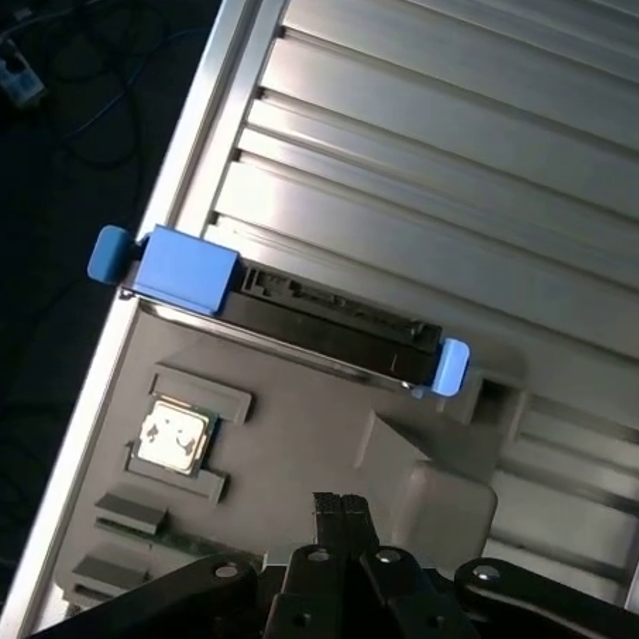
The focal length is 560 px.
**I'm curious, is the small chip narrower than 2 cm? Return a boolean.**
false

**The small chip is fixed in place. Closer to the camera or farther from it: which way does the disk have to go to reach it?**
farther

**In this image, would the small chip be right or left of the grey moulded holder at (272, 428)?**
left

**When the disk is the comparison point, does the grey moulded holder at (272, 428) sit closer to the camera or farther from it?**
farther

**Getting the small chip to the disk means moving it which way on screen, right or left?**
right

